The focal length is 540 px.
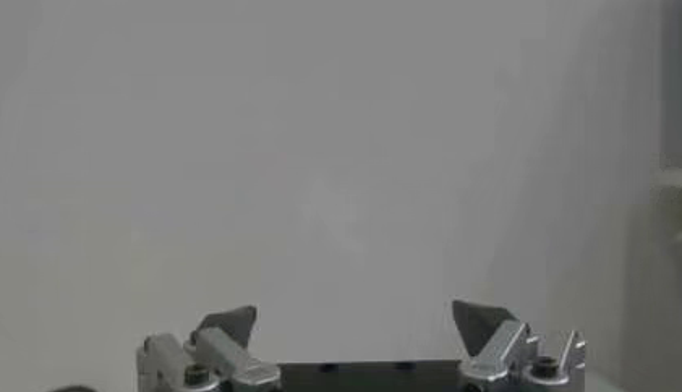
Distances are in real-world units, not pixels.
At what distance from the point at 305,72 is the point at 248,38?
2.67 inches

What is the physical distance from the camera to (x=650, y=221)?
0.683 m

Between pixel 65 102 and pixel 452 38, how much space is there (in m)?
0.415

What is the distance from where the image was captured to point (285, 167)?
1.875 ft

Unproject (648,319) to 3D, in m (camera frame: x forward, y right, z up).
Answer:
(0.688, 0.401, -0.161)

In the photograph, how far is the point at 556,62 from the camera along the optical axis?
0.641 m

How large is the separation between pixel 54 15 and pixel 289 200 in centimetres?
28.9

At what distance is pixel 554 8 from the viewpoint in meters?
0.637

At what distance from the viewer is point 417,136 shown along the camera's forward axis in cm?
60.5

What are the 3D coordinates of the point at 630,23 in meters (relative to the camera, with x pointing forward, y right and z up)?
(0.663, 0.362, 0.215)

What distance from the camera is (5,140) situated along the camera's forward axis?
508 mm

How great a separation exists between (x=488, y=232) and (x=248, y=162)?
290 millimetres

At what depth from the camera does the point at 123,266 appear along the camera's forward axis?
538 mm

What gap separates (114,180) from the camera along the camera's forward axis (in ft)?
1.745

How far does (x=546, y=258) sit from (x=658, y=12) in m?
0.345

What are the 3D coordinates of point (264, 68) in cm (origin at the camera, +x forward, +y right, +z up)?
(56.0, -8.0, 13.3)

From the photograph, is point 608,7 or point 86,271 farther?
point 608,7

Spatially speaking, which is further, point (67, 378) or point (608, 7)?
point (608, 7)

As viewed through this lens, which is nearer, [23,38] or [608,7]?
[23,38]

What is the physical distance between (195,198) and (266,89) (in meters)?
0.135

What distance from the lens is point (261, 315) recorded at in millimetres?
570
